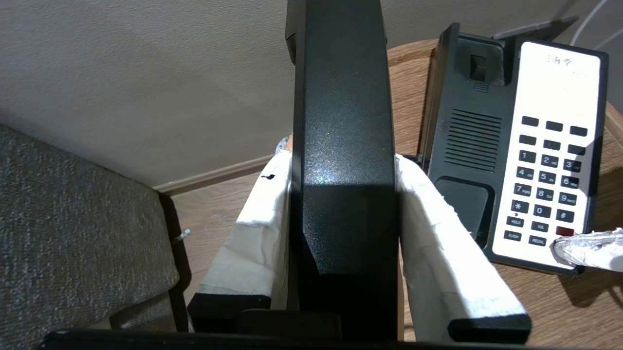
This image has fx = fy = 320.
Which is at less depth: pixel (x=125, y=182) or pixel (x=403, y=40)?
pixel (x=403, y=40)
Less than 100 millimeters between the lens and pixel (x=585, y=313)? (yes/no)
no
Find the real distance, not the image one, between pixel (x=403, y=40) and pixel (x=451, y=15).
73 millimeters
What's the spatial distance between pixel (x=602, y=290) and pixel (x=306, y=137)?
357 millimeters
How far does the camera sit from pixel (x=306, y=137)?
100 millimeters
